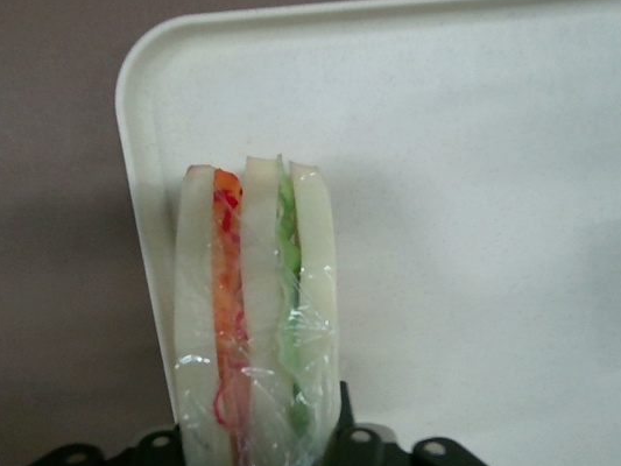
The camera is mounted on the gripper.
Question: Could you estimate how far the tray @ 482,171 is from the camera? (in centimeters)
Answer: 19.7 cm.

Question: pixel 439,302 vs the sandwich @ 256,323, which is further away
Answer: Pixel 439,302.

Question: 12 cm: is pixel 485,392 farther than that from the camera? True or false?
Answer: True.

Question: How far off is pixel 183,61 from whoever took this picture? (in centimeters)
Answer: 18.7 cm.

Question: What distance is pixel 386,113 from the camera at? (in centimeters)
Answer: 19.2 cm.

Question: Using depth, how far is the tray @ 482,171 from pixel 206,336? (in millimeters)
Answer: 140 mm.

